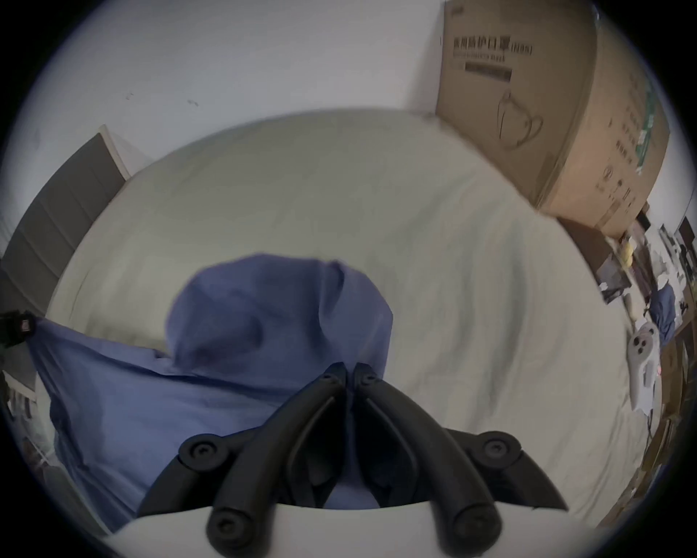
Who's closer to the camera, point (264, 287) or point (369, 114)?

point (264, 287)

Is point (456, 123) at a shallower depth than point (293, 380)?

no

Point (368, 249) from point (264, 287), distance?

about 0.098 m

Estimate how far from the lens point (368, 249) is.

about 0.189 m

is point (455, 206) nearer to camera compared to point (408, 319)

no

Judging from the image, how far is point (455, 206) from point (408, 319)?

about 0.168 m

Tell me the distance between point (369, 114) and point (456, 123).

about 0.269 m

